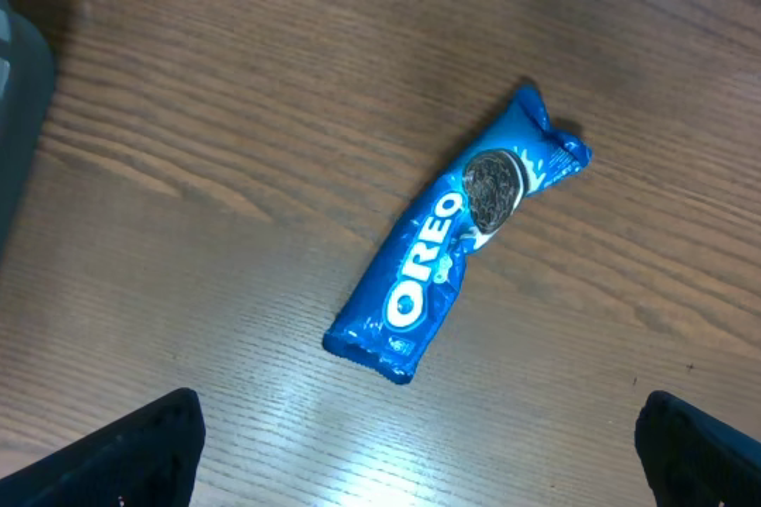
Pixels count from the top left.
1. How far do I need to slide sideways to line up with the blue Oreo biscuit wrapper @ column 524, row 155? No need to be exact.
0.06 m right.
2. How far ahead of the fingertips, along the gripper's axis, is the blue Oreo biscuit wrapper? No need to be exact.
0.19 m.
